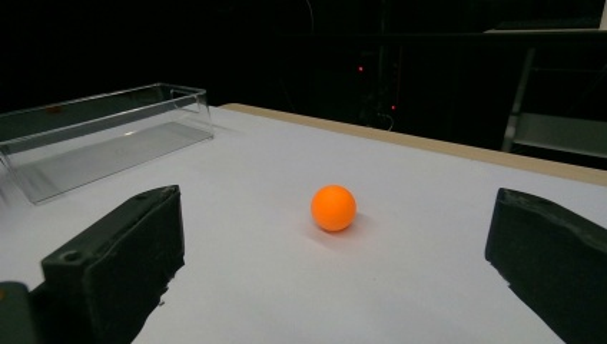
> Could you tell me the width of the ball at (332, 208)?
roughly 1.5 inches
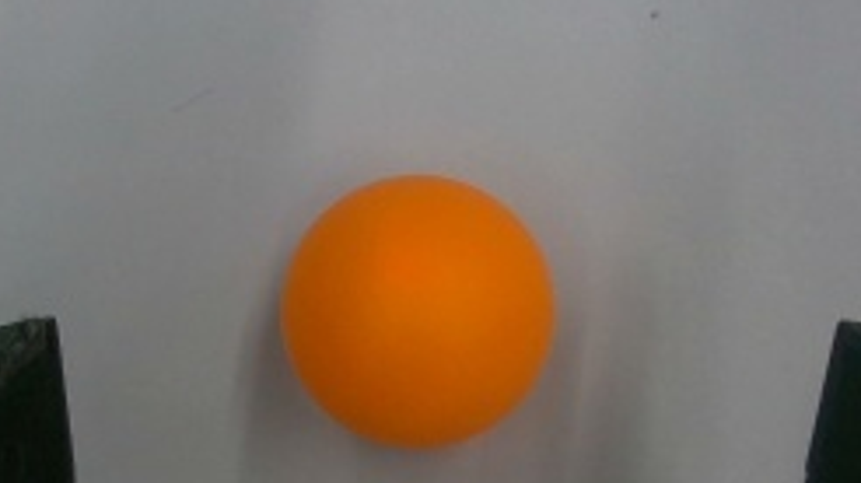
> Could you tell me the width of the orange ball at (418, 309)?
roughly 1.5 inches
